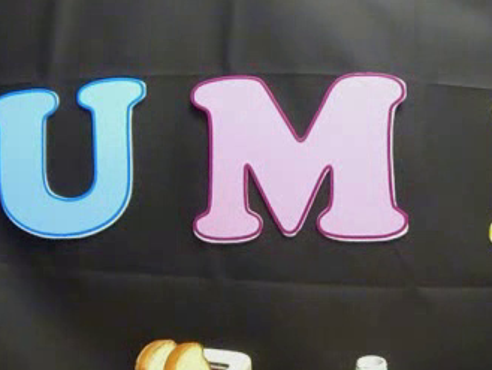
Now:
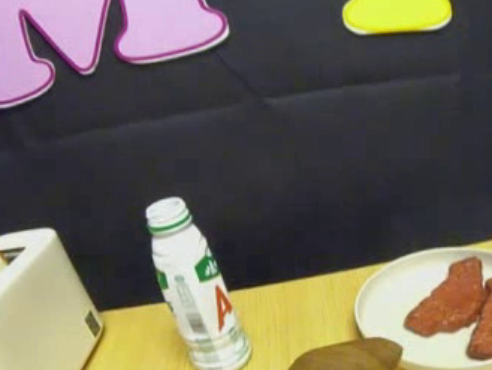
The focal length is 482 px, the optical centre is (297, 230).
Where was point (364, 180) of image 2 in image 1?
[477, 356]
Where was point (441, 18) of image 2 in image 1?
out of view
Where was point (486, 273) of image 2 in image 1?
out of view
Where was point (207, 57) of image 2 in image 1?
[385, 245]
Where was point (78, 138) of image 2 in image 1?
[264, 284]
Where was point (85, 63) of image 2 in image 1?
[290, 227]
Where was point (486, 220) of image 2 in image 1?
out of view
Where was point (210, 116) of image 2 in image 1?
[377, 289]
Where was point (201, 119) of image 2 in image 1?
[370, 289]
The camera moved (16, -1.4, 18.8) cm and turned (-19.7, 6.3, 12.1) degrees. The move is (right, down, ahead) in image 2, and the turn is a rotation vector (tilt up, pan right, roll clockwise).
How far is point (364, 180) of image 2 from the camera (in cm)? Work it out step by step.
Match in image 1: (477, 356)
Lens distortion: too large to triangulate
Depth by eye: about 71.2 cm
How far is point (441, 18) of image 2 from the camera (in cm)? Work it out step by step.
Match in image 1: out of view, so can't triangulate
Depth by eye: about 62.2 cm
